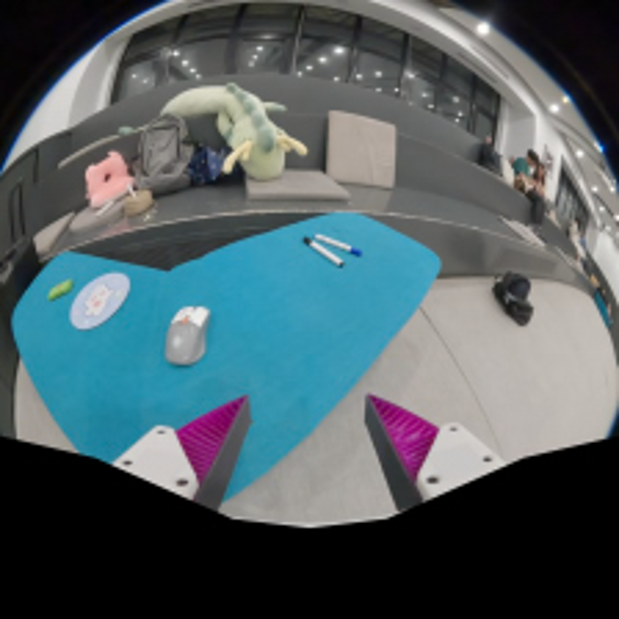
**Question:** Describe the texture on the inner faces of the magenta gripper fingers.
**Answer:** rows of thin ridges

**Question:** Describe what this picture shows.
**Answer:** A gripper with two fingers faces a blue surface holding a few small items, with tiered grey seating, bags and cushions behind it.

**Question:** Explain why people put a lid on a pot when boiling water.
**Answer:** A lid traps heat, so the water boils faster.

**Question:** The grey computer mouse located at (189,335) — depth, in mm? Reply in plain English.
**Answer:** That's 349 mm.

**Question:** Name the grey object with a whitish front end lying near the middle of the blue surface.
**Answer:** a computer mouse

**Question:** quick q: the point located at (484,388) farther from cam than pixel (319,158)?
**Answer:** No.

